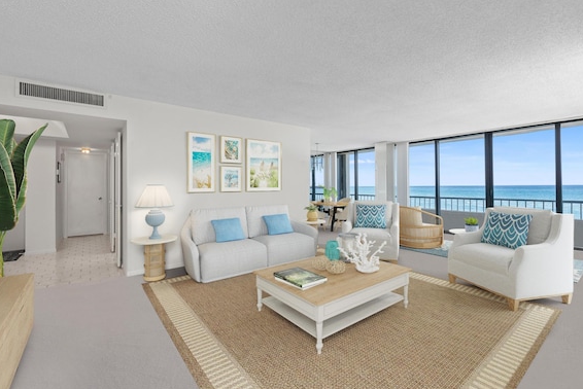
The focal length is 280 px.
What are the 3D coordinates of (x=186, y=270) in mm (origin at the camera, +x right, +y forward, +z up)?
(-1433, 3876, -1041)

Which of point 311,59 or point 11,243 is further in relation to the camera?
point 11,243

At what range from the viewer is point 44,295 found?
125 inches

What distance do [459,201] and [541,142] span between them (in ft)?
13.5

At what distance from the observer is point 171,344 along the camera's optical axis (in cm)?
219

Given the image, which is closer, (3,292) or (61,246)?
(3,292)

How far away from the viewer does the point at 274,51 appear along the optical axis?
2550 mm

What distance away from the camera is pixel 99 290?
334cm

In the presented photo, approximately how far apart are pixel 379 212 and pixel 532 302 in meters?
2.23

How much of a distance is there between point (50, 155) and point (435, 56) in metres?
6.67

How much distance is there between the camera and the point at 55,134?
203 inches

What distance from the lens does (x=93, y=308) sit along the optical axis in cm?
286

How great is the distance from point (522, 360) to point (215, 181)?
4144 mm

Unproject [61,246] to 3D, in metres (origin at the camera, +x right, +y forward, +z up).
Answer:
(-4.77, 5.91, -1.08)

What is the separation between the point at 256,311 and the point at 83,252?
176 inches

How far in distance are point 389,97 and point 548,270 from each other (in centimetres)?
268

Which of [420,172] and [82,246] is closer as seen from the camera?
[82,246]

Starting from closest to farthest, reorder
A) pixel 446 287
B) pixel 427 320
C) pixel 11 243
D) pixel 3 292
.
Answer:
1. pixel 3 292
2. pixel 427 320
3. pixel 446 287
4. pixel 11 243

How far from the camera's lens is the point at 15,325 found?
1816 mm

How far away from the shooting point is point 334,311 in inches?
83.2

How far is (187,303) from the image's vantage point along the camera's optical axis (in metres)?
2.97

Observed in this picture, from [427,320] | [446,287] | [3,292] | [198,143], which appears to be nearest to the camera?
[3,292]

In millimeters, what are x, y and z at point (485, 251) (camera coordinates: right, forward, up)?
(2161, 3031, -634)
